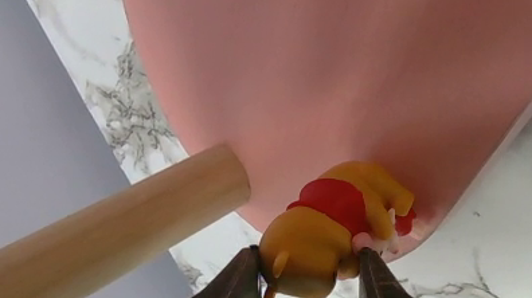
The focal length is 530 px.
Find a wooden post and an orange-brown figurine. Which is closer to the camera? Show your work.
Wooden post: pixel (3, 294), depth ≈ 17.1 cm
Orange-brown figurine: pixel (355, 208), depth ≈ 14.4 cm
Depths: 14.4 < 17.1
Closer: orange-brown figurine
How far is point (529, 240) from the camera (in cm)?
17.8
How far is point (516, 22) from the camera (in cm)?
11.7
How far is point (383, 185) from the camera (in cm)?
15.3
